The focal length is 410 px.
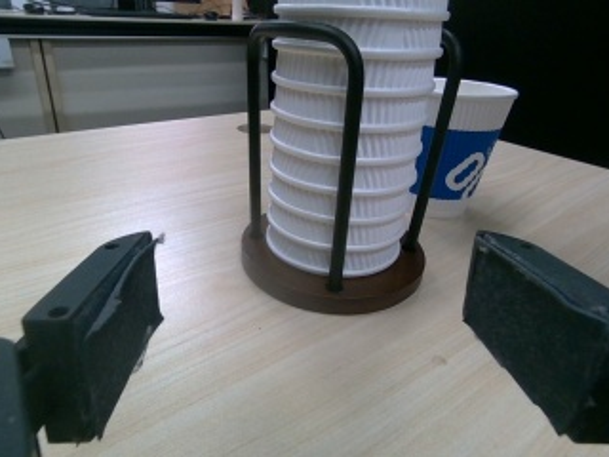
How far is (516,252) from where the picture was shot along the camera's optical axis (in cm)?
8.6

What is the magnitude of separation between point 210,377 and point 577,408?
13.0 centimetres

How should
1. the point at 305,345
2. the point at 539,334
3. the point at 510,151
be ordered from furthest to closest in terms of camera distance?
the point at 510,151
the point at 305,345
the point at 539,334

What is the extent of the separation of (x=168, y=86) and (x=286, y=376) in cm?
165.2

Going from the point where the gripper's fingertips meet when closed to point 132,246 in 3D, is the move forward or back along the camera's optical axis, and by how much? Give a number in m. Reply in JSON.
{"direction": "back", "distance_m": 0.028}

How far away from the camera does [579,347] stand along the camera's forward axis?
0.07 meters

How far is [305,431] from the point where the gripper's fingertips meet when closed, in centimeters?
7.4

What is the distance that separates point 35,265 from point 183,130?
295 millimetres

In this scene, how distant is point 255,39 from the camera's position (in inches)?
7.38

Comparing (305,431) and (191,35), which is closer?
(305,431)

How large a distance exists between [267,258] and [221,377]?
3.01 inches

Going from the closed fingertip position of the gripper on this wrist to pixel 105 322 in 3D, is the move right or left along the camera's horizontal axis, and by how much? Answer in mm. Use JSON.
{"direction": "left", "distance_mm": 35}

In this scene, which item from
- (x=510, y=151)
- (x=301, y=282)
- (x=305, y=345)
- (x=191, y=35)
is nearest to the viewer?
(x=305, y=345)

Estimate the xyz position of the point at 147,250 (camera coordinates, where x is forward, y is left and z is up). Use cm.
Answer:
(9.1, 3.6, -0.5)

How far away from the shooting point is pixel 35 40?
1.26m

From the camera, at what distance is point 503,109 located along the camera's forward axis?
0.28m

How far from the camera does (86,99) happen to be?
1.43 meters

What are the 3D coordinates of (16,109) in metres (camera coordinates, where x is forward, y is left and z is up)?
(1.293, 0.962, 0.397)

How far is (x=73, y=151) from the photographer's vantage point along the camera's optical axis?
0.39 metres

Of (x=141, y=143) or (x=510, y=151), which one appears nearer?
(x=141, y=143)

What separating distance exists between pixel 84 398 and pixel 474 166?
288 millimetres

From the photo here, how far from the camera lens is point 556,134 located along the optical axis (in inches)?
25.30

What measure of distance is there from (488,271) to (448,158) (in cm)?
21.5

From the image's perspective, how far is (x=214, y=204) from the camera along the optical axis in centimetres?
30.9

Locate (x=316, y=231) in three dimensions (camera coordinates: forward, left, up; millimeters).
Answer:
(205, -6, -1)

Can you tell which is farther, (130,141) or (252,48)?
(130,141)

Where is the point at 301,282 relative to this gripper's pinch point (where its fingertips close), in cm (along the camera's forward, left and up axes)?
(9.6, 0.2, -2.0)
